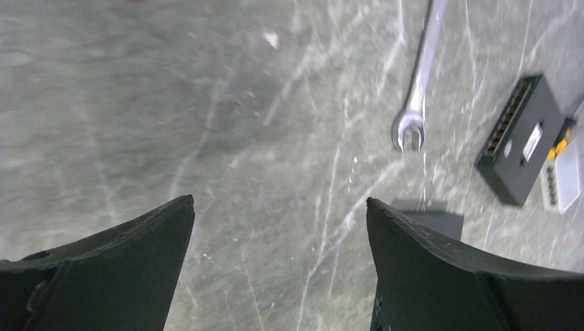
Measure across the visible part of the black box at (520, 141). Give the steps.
Physical size ≈ 16.5 cm
Opposite edges: (495, 192), (548, 85)
Apparent size = √((548 − 495)² + (192 − 85)²) = 119 px
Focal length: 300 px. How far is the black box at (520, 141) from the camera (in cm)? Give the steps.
Distance from the camera = focal length × physical size ÷ apparent size = 300 × 16.5 ÷ 119 = 41.6 cm
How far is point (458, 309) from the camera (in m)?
0.068
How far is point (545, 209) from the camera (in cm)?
49.3
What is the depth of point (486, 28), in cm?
36.7
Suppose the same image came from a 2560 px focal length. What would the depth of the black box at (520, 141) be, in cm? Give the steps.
Distance from the camera = focal length × physical size ÷ apparent size = 2560 × 16.5 ÷ 119 = 355.0 cm
